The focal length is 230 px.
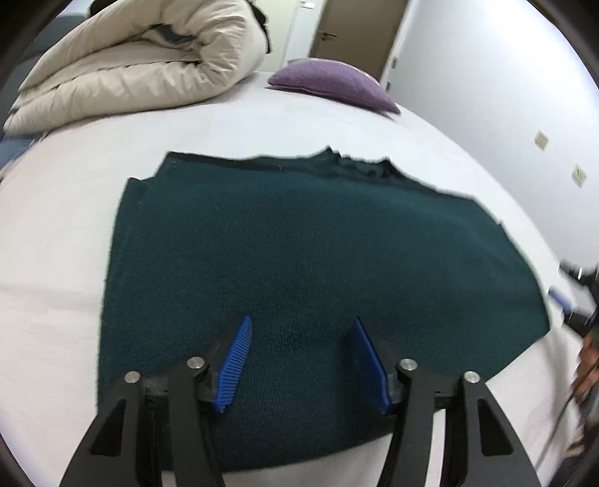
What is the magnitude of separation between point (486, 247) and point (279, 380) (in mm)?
268

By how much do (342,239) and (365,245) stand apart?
0.019m

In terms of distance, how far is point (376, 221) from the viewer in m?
0.186

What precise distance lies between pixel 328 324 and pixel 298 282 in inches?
1.25

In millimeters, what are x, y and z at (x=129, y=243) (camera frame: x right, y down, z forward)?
(-122, -10, 129)

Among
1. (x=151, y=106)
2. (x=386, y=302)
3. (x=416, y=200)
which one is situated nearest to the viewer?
(x=386, y=302)

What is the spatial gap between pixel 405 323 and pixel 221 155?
267 millimetres

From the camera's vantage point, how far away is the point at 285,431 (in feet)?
0.263

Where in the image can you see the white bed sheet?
(56, 262)

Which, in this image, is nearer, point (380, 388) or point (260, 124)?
point (380, 388)

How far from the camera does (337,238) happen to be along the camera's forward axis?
16.7cm

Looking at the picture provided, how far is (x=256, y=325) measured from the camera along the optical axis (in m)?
0.114

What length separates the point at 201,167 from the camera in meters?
0.199

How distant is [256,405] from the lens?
0.086 m

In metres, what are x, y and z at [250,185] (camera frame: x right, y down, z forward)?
(-0.043, -0.063, 0.189)

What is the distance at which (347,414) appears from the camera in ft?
0.288

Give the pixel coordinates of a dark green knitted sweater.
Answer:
[299, 270]

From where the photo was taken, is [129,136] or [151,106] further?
[151,106]

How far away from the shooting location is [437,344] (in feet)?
0.389
